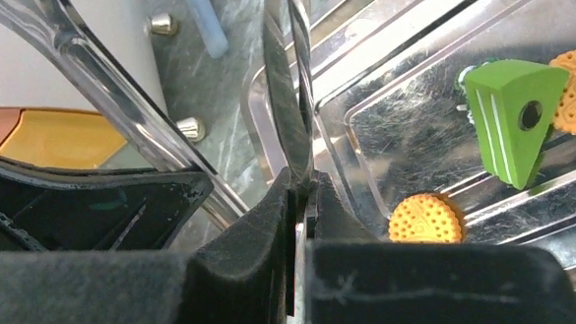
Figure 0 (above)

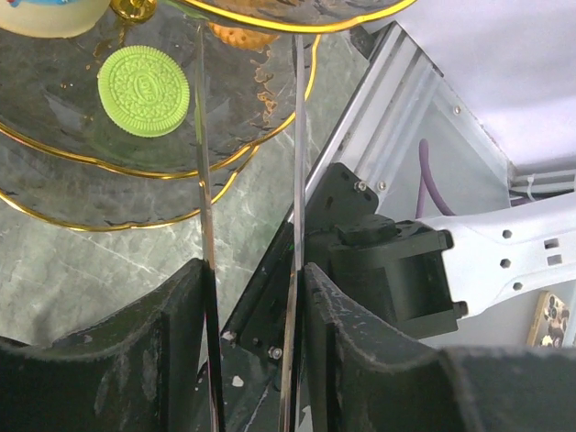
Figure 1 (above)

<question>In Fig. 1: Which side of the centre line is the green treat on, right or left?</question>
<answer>Left.</answer>
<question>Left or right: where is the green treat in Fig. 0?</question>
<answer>Right.</answer>
